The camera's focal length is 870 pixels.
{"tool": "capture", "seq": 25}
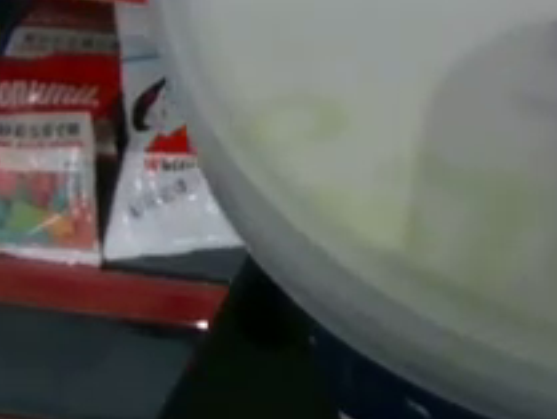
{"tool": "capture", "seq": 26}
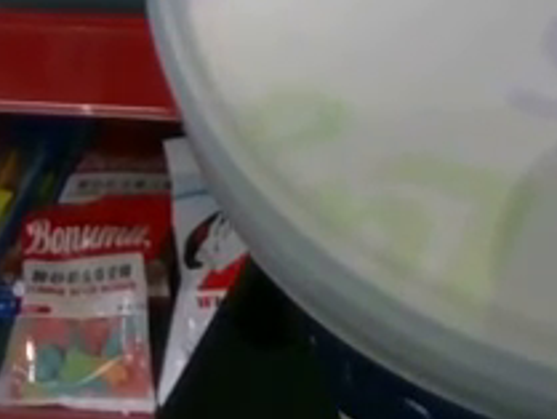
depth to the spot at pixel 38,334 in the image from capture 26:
744 mm
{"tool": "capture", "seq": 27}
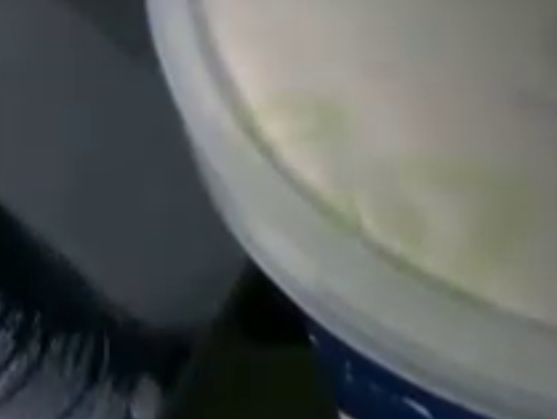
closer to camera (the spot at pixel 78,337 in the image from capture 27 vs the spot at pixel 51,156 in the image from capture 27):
The spot at pixel 78,337 in the image from capture 27
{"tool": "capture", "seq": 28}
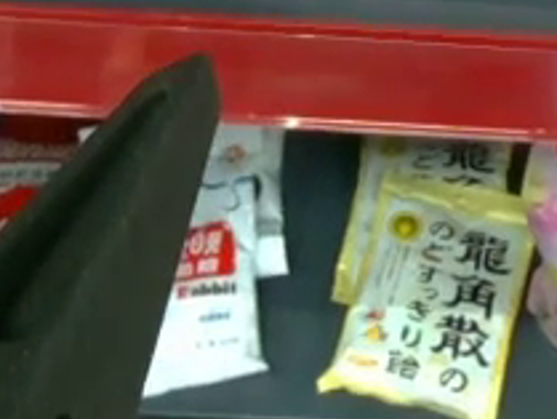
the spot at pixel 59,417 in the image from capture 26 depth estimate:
729 mm
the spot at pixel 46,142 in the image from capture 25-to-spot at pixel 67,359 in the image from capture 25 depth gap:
383 mm
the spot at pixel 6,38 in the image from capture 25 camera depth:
823 mm
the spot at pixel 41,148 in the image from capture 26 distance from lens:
844 mm
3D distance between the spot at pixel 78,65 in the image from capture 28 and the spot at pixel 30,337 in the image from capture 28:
247 mm
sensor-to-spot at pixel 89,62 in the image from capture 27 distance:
421 mm
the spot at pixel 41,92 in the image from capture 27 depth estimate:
418 mm
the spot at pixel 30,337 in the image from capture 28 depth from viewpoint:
85 mm
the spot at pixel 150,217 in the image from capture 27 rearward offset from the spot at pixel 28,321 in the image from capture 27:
170 mm
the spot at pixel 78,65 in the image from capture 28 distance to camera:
320 mm
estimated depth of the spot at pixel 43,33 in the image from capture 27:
436 mm
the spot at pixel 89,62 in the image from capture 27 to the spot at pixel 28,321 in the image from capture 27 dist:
238 mm
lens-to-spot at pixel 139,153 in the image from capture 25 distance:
734 mm
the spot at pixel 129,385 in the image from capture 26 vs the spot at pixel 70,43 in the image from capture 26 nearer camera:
The spot at pixel 70,43 in the image from capture 26
